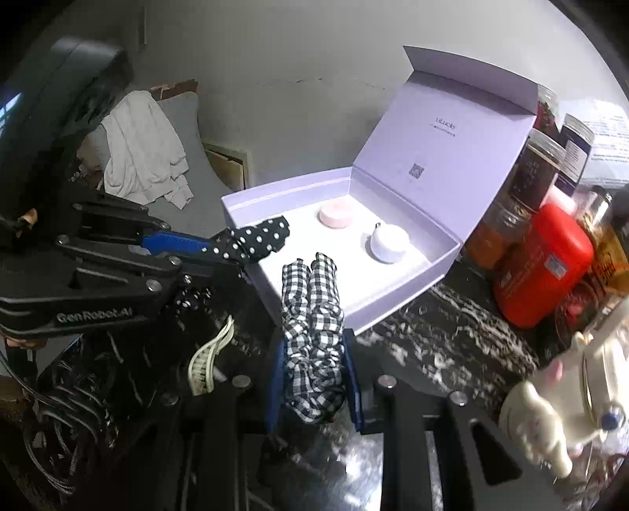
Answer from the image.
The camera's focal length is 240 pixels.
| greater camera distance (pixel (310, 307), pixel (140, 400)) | pixel (140, 400) |
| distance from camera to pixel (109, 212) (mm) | 105 |
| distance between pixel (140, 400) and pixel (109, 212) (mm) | 183 |
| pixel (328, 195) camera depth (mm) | 393 |
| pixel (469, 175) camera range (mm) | 243 |
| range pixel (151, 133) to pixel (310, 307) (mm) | 892 |
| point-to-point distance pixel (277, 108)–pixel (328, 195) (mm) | 441 |
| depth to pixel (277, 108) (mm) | 602 |
